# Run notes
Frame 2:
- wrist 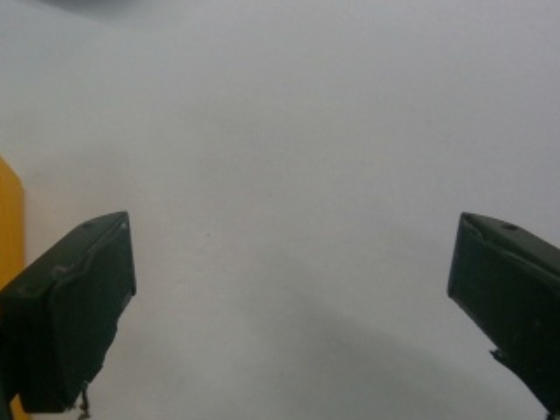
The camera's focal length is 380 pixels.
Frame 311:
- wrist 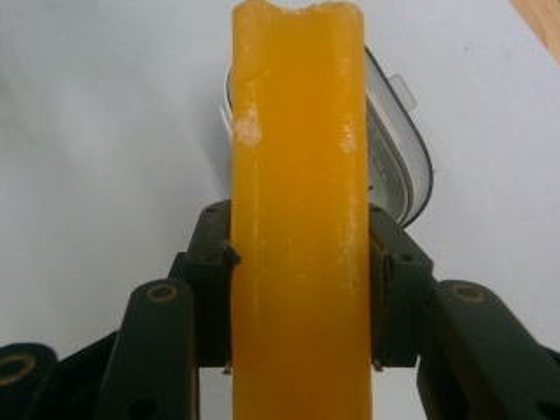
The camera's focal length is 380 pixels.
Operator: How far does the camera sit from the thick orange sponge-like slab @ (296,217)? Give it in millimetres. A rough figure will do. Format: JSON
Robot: {"estimate_mm": 83}
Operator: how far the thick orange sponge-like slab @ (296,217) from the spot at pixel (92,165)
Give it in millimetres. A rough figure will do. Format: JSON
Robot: {"estimate_mm": 197}
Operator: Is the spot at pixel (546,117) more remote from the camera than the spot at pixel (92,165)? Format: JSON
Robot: {"estimate": true}
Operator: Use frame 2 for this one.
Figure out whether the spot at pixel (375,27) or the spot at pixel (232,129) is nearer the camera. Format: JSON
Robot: {"estimate": "spot at pixel (232,129)"}
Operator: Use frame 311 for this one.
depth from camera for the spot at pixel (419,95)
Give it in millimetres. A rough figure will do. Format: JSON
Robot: {"estimate_mm": 272}
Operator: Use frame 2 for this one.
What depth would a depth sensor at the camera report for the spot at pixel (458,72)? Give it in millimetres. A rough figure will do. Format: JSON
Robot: {"estimate_mm": 215}
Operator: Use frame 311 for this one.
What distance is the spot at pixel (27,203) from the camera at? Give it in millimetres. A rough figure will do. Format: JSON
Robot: {"estimate_mm": 225}
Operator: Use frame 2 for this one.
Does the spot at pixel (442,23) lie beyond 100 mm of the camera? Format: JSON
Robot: {"estimate": true}
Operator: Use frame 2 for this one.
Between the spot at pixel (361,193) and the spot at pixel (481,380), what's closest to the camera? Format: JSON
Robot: {"estimate": "spot at pixel (481,380)"}
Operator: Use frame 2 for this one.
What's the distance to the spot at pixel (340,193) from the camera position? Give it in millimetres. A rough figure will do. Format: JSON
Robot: {"estimate_mm": 170}
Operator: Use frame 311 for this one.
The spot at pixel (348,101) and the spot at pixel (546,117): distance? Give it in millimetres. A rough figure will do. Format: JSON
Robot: {"estimate_mm": 263}
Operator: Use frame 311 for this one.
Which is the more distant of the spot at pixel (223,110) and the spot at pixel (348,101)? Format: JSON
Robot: {"estimate": "spot at pixel (223,110)"}
